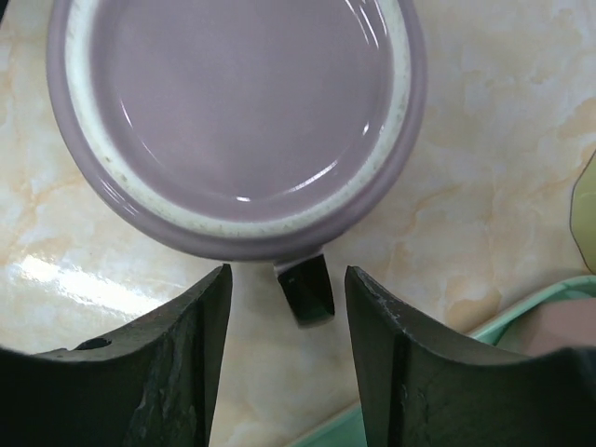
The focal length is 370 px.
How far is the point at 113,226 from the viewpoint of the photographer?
158mm

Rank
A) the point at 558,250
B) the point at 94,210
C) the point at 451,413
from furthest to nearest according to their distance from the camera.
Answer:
the point at 558,250, the point at 94,210, the point at 451,413

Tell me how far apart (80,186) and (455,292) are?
0.178 m

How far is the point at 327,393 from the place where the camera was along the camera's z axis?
0.176 meters

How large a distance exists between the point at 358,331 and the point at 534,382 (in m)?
0.088

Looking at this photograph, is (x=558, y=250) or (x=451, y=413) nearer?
(x=451, y=413)

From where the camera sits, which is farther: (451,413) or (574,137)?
(574,137)

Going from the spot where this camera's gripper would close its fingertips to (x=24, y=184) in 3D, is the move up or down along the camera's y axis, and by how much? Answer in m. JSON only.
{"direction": "up", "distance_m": 0.038}

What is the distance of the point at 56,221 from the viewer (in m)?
0.155

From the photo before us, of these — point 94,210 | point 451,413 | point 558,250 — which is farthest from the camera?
point 558,250

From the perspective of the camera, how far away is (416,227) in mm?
171

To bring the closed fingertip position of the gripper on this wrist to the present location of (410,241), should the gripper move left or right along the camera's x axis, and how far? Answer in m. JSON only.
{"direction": "right", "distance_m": 0.057}

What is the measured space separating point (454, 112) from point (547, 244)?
8.1 centimetres

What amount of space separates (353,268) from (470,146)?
83mm

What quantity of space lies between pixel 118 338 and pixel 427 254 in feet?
0.455

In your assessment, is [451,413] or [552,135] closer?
[451,413]

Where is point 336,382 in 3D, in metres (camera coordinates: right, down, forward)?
(0.019, 0.075, 0.176)

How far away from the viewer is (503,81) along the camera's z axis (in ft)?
0.548

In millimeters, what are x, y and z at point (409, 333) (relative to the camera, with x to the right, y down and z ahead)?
(25, 24, 82)

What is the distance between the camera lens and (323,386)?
176mm

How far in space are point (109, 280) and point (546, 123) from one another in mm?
214

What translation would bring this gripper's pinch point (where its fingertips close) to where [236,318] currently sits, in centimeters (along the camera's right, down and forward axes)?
(-2.5, 2.2, 1.9)

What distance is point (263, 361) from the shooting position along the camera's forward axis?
17.1 cm

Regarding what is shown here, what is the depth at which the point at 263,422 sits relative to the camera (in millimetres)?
175

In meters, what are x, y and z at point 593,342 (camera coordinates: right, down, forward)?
(0.105, 0.041, 0.128)

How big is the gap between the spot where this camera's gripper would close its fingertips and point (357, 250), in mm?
38

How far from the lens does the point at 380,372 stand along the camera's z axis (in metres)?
0.096
